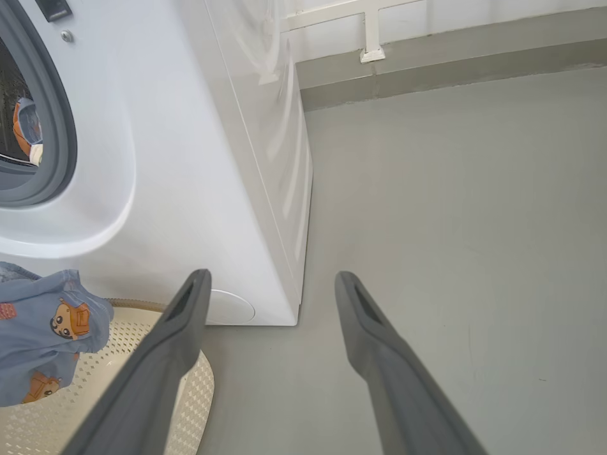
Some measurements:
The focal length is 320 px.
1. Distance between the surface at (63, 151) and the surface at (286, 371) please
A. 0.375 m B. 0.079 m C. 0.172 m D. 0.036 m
A. 0.375 m
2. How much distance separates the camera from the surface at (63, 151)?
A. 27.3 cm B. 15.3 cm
A. 27.3 cm
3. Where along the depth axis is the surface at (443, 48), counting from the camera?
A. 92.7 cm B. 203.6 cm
A. 92.7 cm
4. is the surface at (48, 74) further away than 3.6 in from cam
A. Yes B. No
A. Yes
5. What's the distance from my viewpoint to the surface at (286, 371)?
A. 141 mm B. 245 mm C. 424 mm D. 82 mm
C. 424 mm
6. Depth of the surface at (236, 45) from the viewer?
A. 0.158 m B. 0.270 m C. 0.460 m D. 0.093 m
B. 0.270 m
